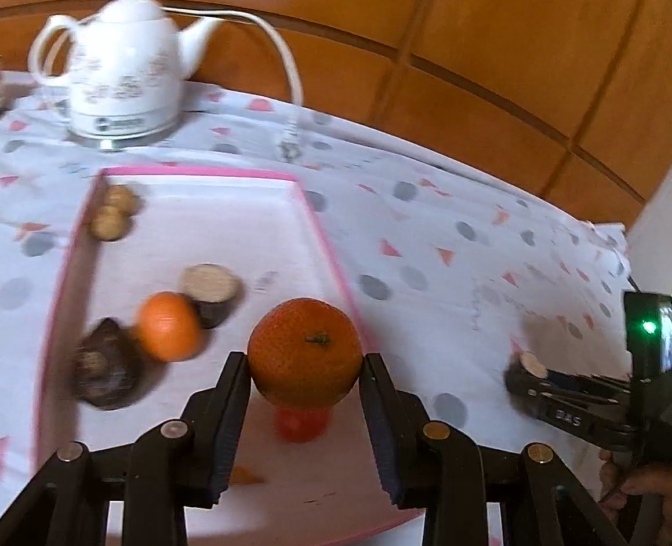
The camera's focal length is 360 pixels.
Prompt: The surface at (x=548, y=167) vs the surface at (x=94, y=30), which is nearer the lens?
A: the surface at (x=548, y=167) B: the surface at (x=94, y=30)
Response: B

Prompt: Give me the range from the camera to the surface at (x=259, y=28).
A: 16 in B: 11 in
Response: A

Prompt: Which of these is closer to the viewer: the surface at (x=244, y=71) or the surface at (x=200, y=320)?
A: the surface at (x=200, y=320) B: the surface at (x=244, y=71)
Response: A

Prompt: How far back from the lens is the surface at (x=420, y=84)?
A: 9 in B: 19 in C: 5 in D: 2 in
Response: B

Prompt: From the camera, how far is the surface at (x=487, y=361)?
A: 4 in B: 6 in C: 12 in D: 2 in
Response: C

